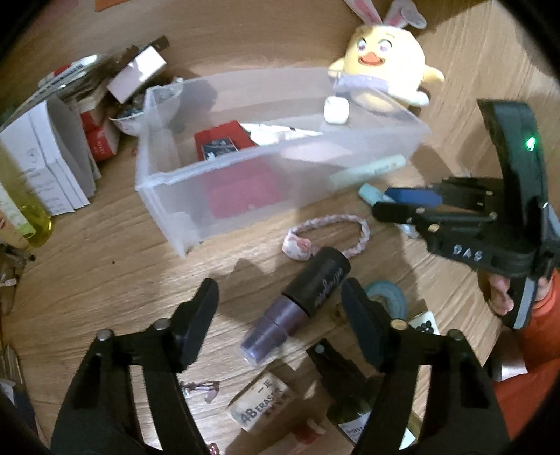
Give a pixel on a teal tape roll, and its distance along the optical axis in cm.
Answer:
(388, 296), 13.6 cm

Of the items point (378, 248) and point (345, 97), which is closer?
point (378, 248)

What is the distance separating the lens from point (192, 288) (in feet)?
0.456

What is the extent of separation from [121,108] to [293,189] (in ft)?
0.756

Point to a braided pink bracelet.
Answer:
(329,234)

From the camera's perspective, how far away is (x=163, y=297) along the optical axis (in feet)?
0.434

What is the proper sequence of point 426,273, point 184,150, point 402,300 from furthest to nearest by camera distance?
point 184,150, point 426,273, point 402,300

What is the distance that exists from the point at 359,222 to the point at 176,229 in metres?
0.145

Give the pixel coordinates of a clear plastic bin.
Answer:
(168, 178)

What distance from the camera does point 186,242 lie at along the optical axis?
14.5cm

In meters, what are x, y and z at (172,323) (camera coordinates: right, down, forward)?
(-0.040, 0.037, 0.068)

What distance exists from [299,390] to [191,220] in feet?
0.424

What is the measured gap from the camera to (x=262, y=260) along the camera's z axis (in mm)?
157

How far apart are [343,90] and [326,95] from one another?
0.088 ft

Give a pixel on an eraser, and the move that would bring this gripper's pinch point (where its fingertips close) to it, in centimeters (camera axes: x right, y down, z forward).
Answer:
(263, 402), offset (-0.9, 6.6, -3.8)

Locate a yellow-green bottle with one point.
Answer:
(25,213)

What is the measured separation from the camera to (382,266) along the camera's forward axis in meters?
0.160

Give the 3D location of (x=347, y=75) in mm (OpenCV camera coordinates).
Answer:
(96, -214, 238)

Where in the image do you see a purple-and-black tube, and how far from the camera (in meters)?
(298, 308), 0.115 meters

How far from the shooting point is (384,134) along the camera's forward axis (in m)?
0.145

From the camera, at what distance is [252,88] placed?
216mm

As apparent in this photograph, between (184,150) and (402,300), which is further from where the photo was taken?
(184,150)

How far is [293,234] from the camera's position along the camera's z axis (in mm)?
156
